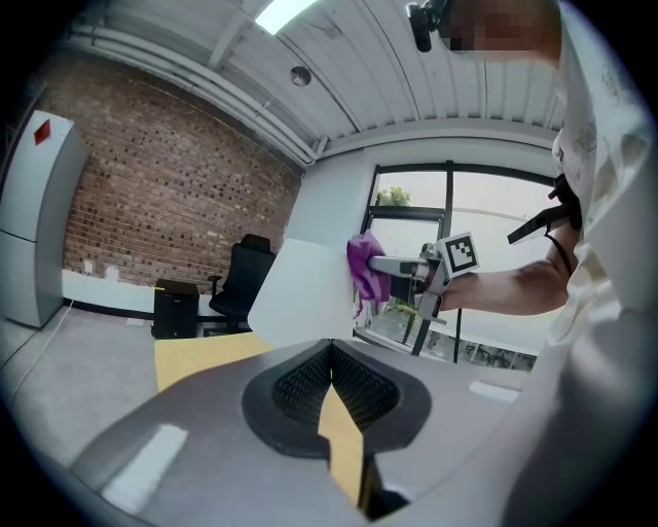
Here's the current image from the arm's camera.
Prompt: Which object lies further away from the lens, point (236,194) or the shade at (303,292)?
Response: Point (236,194).

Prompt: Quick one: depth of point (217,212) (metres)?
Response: 1.520 m.

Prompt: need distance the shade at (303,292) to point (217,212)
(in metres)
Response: 1.886 m.

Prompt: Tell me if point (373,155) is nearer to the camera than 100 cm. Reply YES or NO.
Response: NO.

